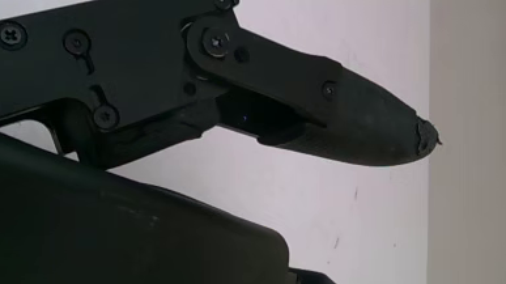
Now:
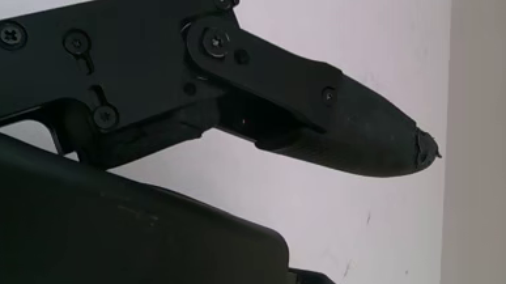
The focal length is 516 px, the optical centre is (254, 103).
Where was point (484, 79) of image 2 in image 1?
[464, 59]
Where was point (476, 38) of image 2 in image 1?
[455, 20]
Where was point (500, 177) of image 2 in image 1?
[482, 154]
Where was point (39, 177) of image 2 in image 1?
on the gripper
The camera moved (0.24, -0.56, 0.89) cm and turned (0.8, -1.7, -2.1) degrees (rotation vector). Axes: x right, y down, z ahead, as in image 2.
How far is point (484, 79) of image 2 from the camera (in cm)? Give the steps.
Match in image 1: (464, 59)
Lens distortion: small
Without the rotation = (464, 59) rotated by (-0.8, 1.7, 2.1) degrees = (483, 74)
Disparity in y = 74 − 79 = -5 px, too small to triangulate
Estimated depth ≈ 58.2 cm
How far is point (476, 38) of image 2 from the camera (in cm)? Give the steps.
Match in image 1: (455, 20)
Lens distortion: small
Without the rotation = (455, 20) rotated by (-0.8, 1.7, 2.1) degrees = (475, 34)
Disparity in y = 34 − 38 = -4 px, too small to triangulate
Estimated depth ≈ 60.8 cm
